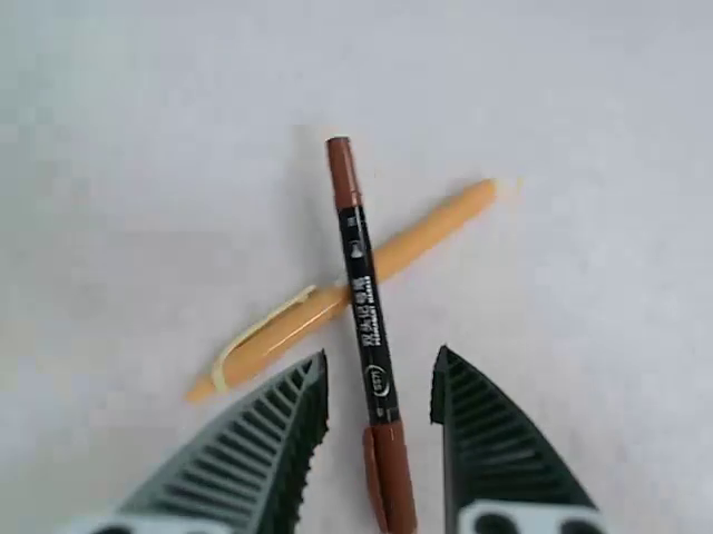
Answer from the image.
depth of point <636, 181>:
22.8 centimeters
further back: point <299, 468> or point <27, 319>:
Point <27, 319>
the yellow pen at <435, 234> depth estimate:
20.1 centimeters
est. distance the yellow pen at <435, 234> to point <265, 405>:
11.5 centimeters
